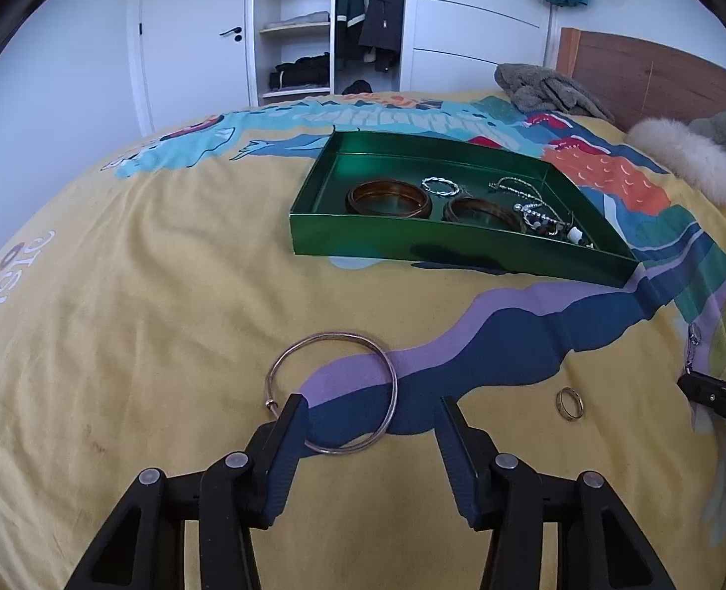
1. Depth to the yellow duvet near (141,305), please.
The yellow duvet near (141,305) lies at roughly 0.182 metres from the camera.
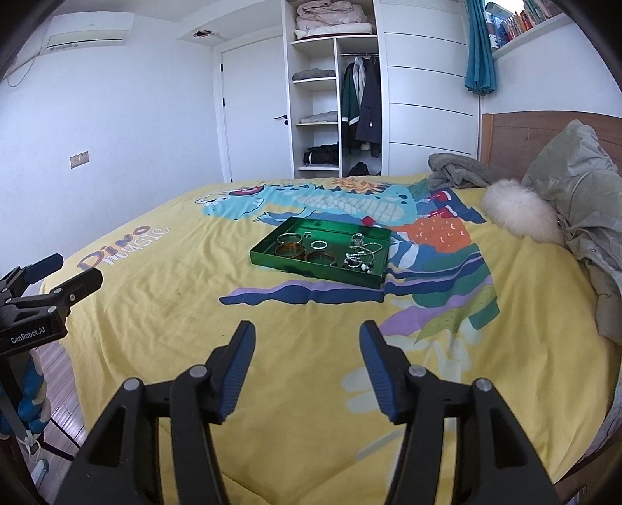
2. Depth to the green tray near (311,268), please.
The green tray near (311,268) lies at roughly 0.490 metres from the camera.
